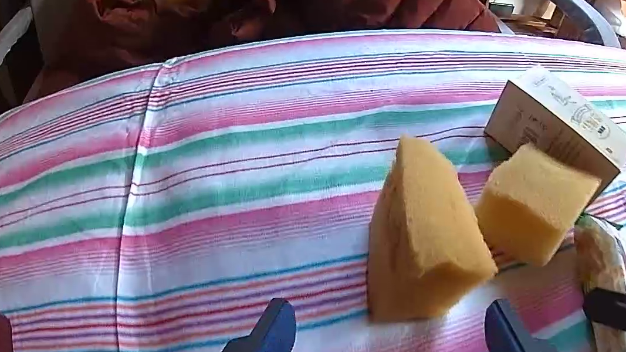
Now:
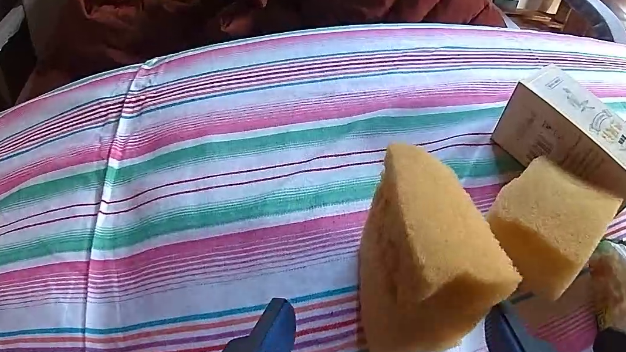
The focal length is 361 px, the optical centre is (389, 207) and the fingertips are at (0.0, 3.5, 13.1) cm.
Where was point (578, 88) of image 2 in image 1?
[563, 86]
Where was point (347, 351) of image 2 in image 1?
[359, 308]
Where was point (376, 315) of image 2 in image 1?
[381, 283]
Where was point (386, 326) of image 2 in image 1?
[390, 293]
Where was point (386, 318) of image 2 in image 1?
[390, 286]
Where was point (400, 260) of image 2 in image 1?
[401, 241]
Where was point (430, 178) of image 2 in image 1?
[429, 169]
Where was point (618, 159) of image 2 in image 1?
[597, 147]
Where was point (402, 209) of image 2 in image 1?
[404, 198]
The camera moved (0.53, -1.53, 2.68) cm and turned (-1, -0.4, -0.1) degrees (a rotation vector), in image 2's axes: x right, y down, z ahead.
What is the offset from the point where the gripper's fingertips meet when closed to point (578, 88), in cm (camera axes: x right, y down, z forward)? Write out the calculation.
Match in image 1: (563, 86)
Lens distortion: too large to triangulate
Estimated depth ≈ 20.4 cm
Right of the camera ≈ 12.4 cm
Down from the camera ≈ -7.8 cm
Offset = (right, down, depth) - fingertips = (12.4, -7.8, 20.4) - (0.0, 3.5, 13.1) = (12.4, -11.3, 7.3) cm
Is that point where the fingertips would close? no
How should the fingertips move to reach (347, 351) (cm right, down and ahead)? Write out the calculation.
Match in image 1: (359, 308)
Lens distortion: too large to triangulate
Estimated depth ≈ 14.4 cm
Right of the camera ≈ -1.8 cm
Down from the camera ≈ 6.1 cm
Offset = (right, down, depth) - fingertips = (-1.8, 6.1, 14.4) - (0.0, 3.5, 13.1) = (-1.8, 2.6, 1.3) cm
Is that point where the fingertips would close? no
